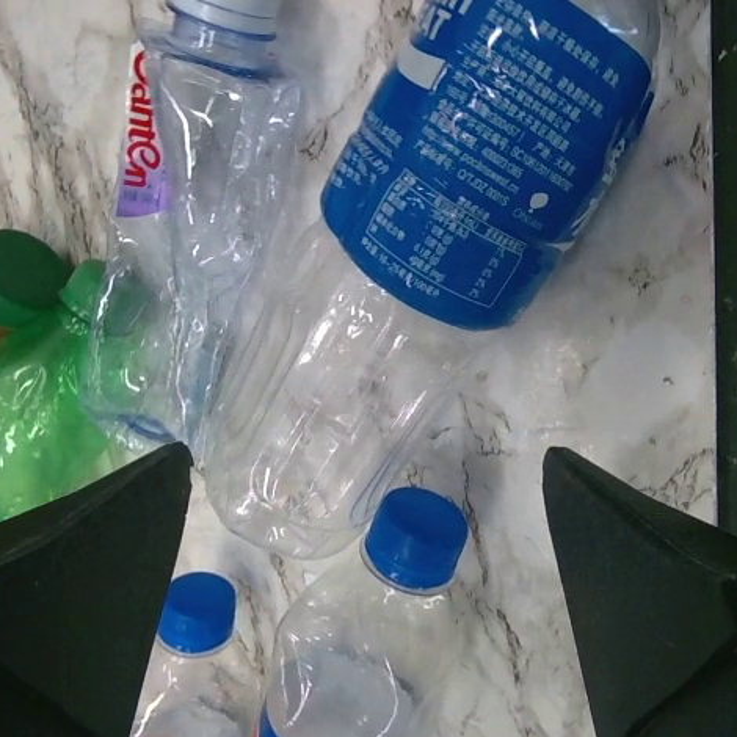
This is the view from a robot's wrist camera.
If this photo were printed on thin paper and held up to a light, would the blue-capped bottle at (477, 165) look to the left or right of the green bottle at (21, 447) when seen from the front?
right
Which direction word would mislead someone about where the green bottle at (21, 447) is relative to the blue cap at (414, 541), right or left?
right
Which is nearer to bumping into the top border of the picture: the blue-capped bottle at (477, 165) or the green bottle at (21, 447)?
the blue-capped bottle
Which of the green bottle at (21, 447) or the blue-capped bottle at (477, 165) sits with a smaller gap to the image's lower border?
the green bottle
